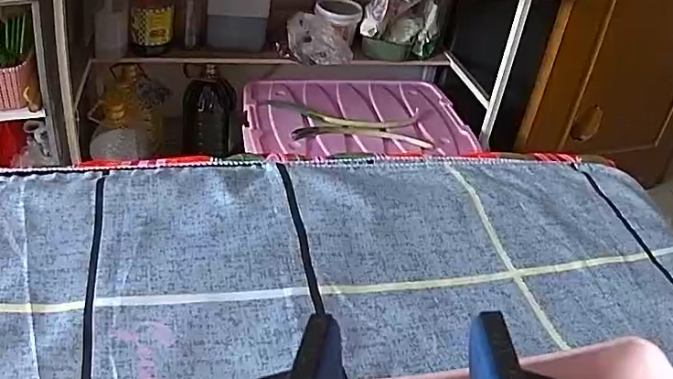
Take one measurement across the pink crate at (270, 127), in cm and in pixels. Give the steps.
Real span ≈ 54.0 cm
Edge pixels: (243, 119), (461, 119)
Apparent span = 461 - 243 = 218 px
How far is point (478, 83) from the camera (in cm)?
145.1
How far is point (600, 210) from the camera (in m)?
0.556
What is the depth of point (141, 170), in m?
0.453
